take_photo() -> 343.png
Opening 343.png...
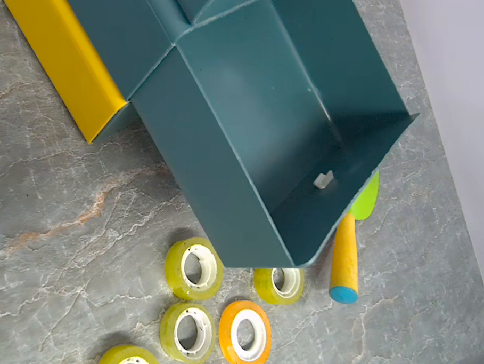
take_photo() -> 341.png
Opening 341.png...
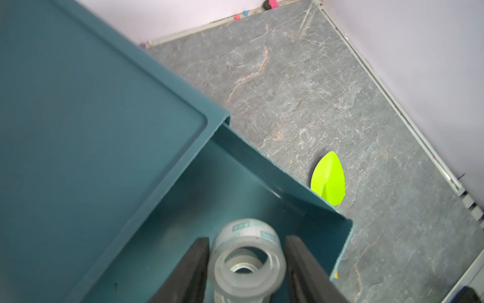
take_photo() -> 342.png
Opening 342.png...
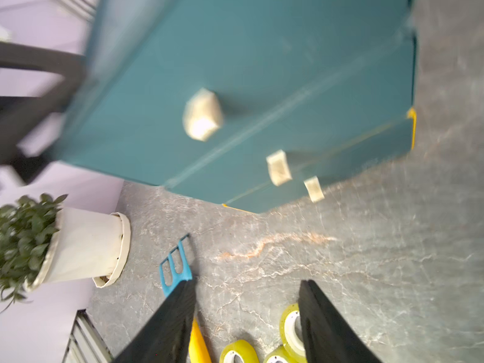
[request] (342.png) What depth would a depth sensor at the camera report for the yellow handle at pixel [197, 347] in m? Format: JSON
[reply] {"value_m": 0.277}
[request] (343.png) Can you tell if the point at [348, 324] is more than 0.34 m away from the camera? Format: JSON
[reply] {"value": true}
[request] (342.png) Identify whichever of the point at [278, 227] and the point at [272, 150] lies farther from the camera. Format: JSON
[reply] {"value": "point at [278, 227]"}
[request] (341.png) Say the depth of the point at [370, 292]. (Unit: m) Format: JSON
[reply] {"value_m": 0.302}
